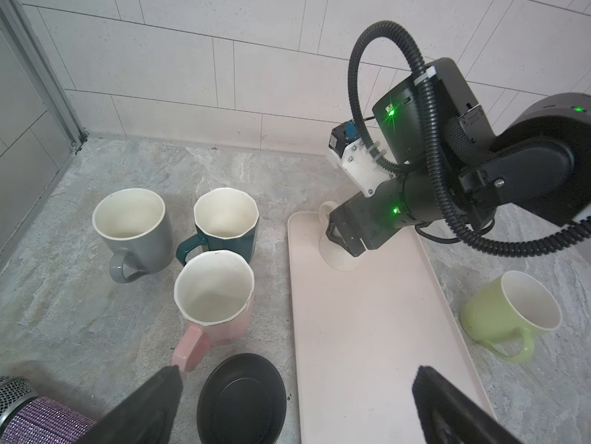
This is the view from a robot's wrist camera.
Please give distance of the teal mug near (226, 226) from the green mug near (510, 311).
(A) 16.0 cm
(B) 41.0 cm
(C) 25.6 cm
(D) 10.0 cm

(B)

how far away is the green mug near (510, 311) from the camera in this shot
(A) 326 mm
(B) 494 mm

(A)

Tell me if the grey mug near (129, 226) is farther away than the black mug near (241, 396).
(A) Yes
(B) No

(A)

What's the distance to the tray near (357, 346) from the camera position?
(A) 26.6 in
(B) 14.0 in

(B)

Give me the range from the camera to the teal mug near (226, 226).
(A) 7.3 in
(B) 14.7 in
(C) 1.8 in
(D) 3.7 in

(B)

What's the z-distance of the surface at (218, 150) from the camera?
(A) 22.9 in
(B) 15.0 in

(A)

